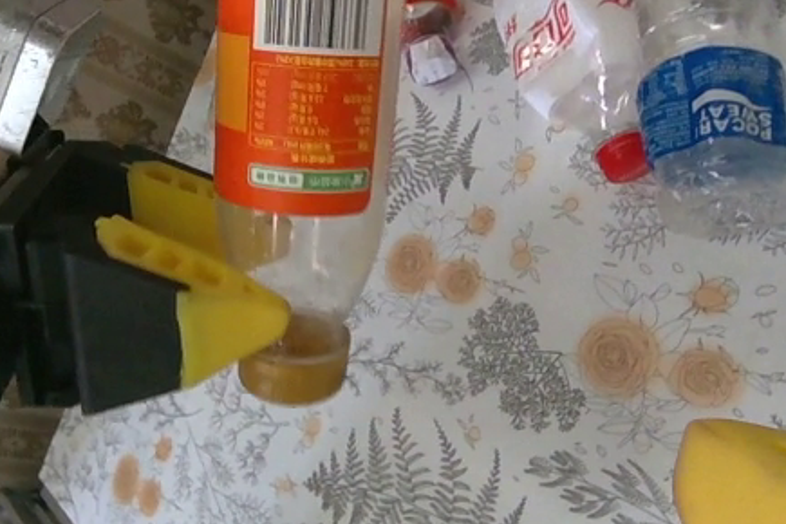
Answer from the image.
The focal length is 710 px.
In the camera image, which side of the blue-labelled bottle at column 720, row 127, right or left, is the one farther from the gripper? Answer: right
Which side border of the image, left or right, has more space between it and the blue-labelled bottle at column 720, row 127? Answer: left
